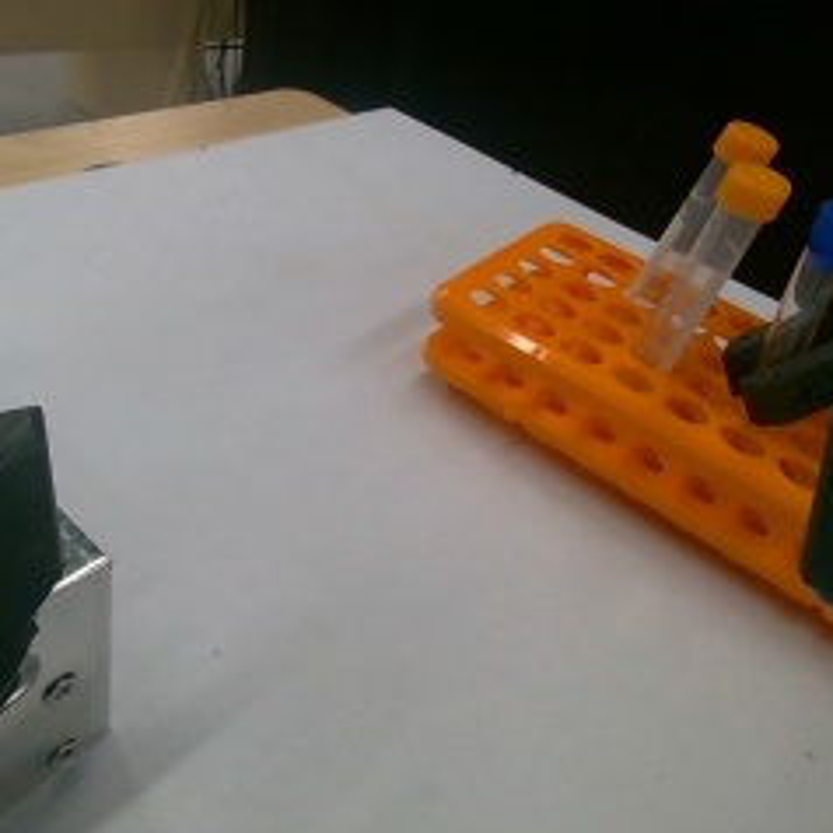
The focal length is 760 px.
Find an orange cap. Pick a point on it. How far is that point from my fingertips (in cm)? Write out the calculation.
Where the fingertips would meet: at (416, 433), depth: about 11.2 cm
Orange cap: at (754, 190), depth: about 24.9 cm
Forward = object depth - fingertip depth = 24.9 - 11.2 = 13.7 cm
Right of the fingertips: about 12.4 cm
Down from the fingertips: about -7.8 cm
Straight-line distance = sqrt(forward^2 + right^2 + down^2) = sqrt(13.7^2 + 12.4^2 + (-7.8)^2) = 20.1 cm
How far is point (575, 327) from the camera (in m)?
0.318
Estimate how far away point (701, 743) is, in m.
0.238
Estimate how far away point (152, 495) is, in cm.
26.8
